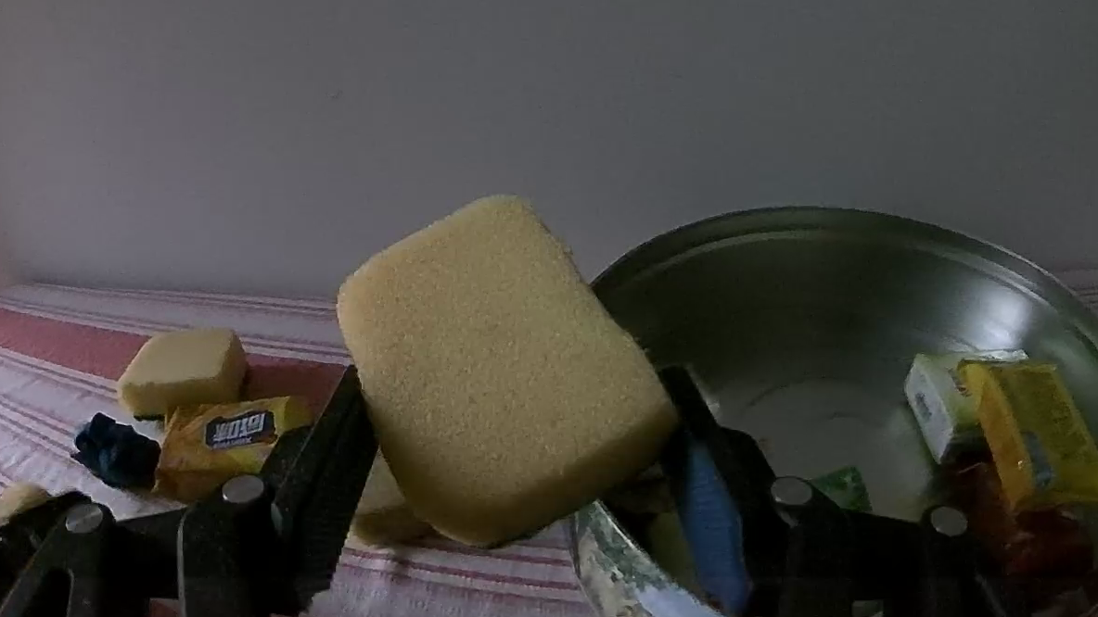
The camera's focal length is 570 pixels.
If the robot grabbed at the view's centre and missed the yellow packet at (x=210, y=443), on which side of the yellow packet at (x=210, y=443) did that attempt land, right or left?

Right

To bring the camera into contact with one of the yellow packet at (x=210, y=443) or the yellow sponge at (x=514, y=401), which needs more travel?

The yellow packet

Looking from the camera, where would a wedge on the yellow sponge stop it from drifting sideways into the yellow packet at (x=210, y=443), right or left?

Left

With a depth crop keeping only points farther than some threshold, which of the yellow packet at (x=210, y=443) or the yellow sponge could be kept while the other is removed?

The yellow packet

